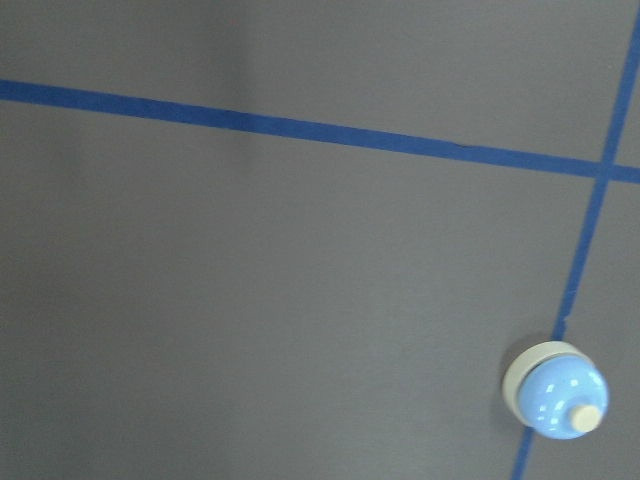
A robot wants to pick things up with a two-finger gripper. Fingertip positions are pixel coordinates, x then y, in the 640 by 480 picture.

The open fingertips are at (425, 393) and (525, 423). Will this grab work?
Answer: No

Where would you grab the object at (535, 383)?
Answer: [[500, 427], [603, 347]]

